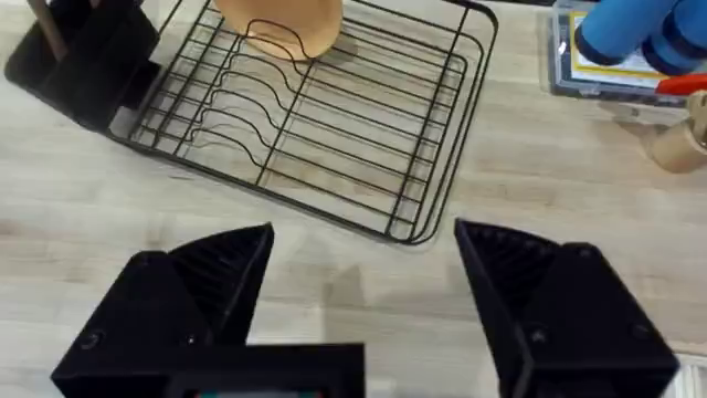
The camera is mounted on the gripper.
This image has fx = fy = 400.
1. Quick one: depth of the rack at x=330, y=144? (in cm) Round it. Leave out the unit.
52
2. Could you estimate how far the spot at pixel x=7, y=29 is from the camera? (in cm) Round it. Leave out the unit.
56
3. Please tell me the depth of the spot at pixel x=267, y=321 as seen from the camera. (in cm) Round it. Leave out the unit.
46
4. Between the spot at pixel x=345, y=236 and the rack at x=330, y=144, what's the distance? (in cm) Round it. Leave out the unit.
12
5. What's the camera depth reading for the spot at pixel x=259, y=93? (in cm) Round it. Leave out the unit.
54
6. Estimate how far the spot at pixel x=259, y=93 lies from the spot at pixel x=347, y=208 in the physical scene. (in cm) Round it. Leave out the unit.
20
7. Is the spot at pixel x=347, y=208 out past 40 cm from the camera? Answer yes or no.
Yes.
